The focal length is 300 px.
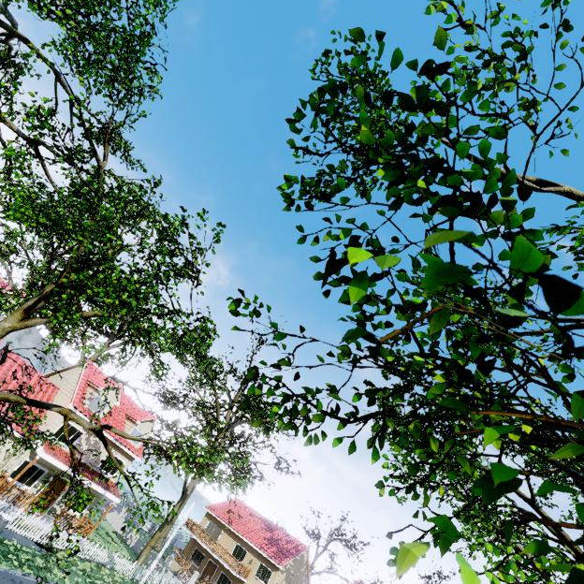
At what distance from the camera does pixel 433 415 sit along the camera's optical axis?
7813 millimetres

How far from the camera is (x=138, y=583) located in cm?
2411

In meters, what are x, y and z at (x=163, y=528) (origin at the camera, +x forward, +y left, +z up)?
(28.80, 12.27, -22.56)

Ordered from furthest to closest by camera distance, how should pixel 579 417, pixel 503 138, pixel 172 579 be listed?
pixel 172 579 → pixel 503 138 → pixel 579 417

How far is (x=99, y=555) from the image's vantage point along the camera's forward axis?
23.2 m

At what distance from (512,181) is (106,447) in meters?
9.87

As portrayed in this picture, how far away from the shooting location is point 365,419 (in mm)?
2468

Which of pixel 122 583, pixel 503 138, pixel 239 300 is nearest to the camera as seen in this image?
pixel 503 138

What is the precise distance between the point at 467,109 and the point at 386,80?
7.51 metres

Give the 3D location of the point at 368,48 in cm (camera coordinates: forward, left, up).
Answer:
(1130, -291, 927)

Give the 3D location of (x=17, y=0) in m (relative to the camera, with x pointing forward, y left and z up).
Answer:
(14.05, 12.95, 13.77)

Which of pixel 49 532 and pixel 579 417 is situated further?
pixel 49 532

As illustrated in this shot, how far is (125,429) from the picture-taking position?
87.7 ft

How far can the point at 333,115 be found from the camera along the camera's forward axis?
2580mm

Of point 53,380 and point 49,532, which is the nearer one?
point 49,532

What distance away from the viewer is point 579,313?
565mm

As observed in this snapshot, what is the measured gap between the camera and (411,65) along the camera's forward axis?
177 centimetres

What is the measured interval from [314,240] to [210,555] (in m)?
49.4

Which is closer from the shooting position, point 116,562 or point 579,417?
point 579,417

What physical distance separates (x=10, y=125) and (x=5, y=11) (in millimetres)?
10207

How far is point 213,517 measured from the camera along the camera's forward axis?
41206 mm

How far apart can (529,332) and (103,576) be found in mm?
30276

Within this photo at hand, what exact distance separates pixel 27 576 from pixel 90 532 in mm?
8501
